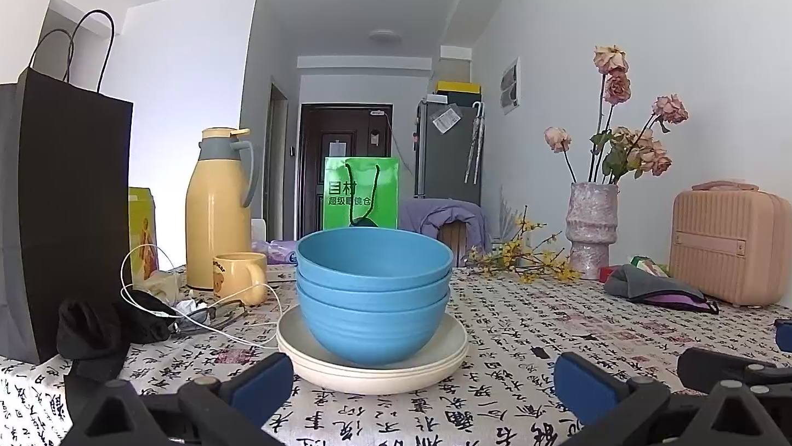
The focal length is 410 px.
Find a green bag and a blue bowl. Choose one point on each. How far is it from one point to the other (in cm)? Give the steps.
Green bag: pixel (361, 187), depth ≈ 89.5 cm
Blue bowl: pixel (361, 336), depth ≈ 32.6 cm
Offset in the image plane ≈ 23.3 cm
Depth offset = 89.5 - 32.6 = 56.9 cm
Distance = √(offset in the image plane² + depth offset²) = √(23.3² + 56.9²) = 61.5 cm
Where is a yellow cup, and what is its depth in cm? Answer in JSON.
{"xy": [238, 274], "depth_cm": 58.8}
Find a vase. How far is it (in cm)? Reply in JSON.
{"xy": [592, 217], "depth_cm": 92.0}
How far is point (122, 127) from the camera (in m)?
0.454
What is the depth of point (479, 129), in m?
3.395
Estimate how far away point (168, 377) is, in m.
0.327
